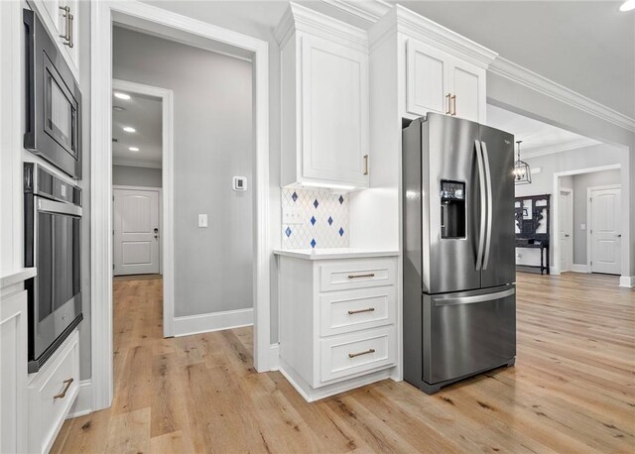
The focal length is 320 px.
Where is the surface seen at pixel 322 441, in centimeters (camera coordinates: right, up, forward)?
(2, -98, 148)

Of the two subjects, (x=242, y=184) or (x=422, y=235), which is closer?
(x=422, y=235)

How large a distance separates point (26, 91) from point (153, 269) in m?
7.46

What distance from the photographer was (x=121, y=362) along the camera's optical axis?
2.40 metres

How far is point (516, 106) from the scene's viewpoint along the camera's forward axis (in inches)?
144

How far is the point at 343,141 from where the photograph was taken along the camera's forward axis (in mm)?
2283

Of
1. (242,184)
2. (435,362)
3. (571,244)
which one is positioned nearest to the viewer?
(435,362)

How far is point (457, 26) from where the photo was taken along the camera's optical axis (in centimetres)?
290

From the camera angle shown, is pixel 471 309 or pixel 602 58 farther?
pixel 602 58

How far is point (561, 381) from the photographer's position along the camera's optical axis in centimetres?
207

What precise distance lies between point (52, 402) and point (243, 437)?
2.60 ft

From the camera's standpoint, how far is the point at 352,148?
232cm

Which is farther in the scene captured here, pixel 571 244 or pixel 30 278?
pixel 571 244

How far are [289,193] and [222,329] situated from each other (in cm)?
170

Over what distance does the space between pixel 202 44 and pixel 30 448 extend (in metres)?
2.27

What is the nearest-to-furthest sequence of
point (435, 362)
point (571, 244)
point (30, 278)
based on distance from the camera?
point (30, 278), point (435, 362), point (571, 244)

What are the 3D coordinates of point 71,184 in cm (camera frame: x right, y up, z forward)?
(-118, 20, 156)

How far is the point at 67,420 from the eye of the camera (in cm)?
165

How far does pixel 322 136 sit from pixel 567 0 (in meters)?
2.31

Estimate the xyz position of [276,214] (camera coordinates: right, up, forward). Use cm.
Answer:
(-30, 9, 234)

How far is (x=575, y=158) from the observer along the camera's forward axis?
718 cm

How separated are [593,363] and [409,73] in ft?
7.99

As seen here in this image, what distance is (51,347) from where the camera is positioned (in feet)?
4.07
